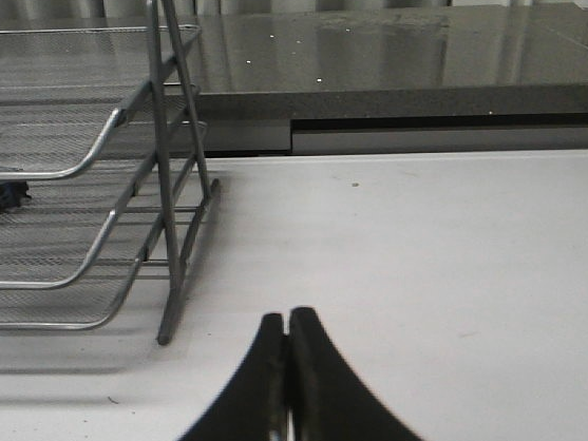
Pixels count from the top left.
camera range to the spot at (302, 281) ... 487 millimetres
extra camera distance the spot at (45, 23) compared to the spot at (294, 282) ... 689 millimetres
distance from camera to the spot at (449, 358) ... 402 millimetres
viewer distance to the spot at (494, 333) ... 423 millimetres
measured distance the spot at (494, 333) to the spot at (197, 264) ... 274 millimetres
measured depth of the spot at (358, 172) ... 671 millimetres
